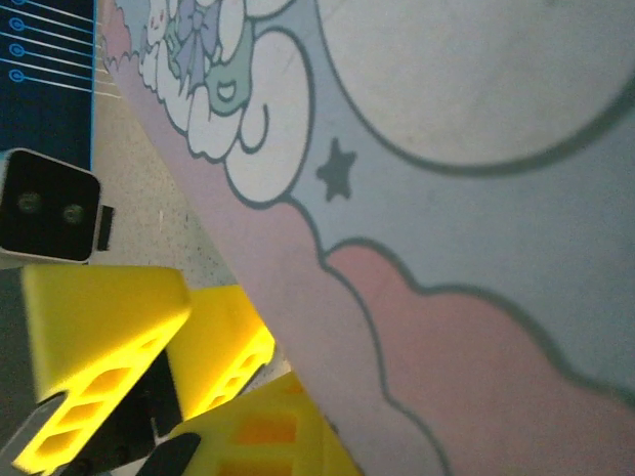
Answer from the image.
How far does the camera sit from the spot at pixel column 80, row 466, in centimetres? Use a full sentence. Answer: Relative to the camera, the spot at pixel column 80, row 466 sits at a depth of 14.0 cm.
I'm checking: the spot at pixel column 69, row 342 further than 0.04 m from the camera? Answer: yes
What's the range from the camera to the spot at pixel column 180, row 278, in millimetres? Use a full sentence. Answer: Along the camera's viewing axis, the spot at pixel column 180, row 278 is 113 mm out.
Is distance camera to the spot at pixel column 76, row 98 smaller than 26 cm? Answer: no
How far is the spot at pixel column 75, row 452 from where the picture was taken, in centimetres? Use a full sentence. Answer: Relative to the camera, the spot at pixel column 75, row 452 sits at a depth of 11.3 cm.
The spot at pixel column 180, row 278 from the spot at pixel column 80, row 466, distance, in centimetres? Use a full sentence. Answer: The segment joining the spot at pixel column 180, row 278 and the spot at pixel column 80, row 466 has a length of 8.7 cm.
